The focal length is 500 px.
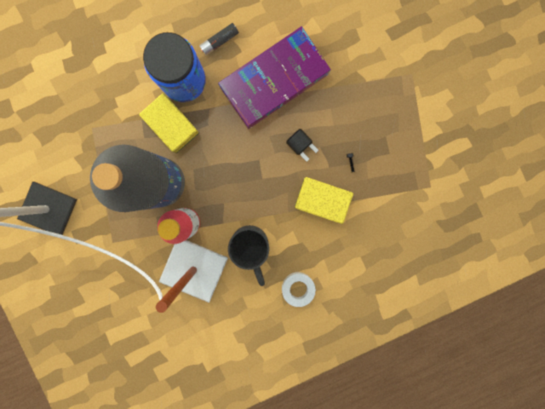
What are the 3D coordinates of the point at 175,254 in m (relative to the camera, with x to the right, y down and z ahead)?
(-0.168, 0.087, 0.869)

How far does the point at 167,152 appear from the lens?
2.884 ft

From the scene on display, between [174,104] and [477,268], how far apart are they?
24.15 inches

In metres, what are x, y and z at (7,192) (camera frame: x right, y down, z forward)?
(-0.464, -0.020, 0.874)

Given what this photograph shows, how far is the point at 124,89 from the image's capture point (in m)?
0.88

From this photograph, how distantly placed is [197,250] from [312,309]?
0.756 ft

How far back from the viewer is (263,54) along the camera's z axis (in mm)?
840

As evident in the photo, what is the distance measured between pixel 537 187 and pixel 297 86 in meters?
0.47

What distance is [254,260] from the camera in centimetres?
88.3

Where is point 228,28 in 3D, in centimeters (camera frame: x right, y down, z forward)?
(-7.5, -30.2, 85.7)

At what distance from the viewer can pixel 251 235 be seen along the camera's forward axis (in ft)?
2.90

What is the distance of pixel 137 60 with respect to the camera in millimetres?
874

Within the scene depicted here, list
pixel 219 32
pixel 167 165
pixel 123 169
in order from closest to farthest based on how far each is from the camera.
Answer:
pixel 123 169, pixel 167 165, pixel 219 32

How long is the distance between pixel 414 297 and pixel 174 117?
1.730ft

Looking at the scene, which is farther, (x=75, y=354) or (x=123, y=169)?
(x=75, y=354)

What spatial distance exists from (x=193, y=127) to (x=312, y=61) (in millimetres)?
228

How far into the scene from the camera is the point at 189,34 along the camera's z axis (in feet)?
2.87

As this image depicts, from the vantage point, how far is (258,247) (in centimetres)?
88.3

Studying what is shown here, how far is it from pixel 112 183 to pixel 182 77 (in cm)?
23.3

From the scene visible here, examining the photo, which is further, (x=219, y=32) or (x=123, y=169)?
(x=219, y=32)

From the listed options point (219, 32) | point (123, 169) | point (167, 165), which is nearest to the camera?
point (123, 169)

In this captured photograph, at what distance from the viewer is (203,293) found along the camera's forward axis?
87.2 cm
